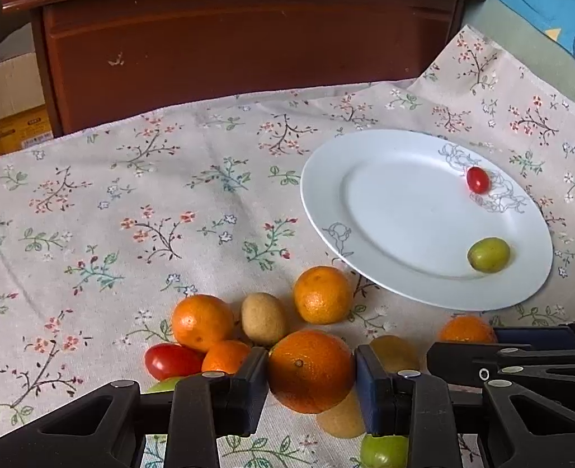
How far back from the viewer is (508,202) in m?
0.324

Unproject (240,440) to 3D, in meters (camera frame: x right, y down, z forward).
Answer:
(-0.024, 0.099, 0.184)

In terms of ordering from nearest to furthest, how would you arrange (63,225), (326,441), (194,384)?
(194,384), (326,441), (63,225)

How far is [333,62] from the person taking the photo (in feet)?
1.382

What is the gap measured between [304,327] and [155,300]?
0.091 m

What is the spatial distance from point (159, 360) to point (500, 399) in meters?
0.162

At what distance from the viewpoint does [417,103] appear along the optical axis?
1.430 feet

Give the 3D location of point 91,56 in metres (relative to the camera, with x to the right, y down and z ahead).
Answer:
(-0.176, -0.159, 0.319)

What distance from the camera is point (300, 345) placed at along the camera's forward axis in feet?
0.460

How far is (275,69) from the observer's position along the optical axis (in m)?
0.404

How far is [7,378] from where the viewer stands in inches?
7.49

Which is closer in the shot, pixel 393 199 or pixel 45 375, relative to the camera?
pixel 45 375

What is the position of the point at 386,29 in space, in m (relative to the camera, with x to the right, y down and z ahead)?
(0.104, -0.224, 0.409)

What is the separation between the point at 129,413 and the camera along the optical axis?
0.082 m

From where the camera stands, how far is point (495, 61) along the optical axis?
39.8 centimetres

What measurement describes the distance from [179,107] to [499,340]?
34.2 cm

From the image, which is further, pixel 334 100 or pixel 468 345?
pixel 334 100

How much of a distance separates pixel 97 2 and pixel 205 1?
9.5cm

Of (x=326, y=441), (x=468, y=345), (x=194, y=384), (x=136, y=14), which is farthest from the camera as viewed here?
(x=136, y=14)

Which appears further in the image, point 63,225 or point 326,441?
point 63,225

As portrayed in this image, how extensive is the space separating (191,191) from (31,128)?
0.322 m

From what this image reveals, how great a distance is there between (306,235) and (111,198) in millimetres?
155

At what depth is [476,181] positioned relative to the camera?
32.9cm
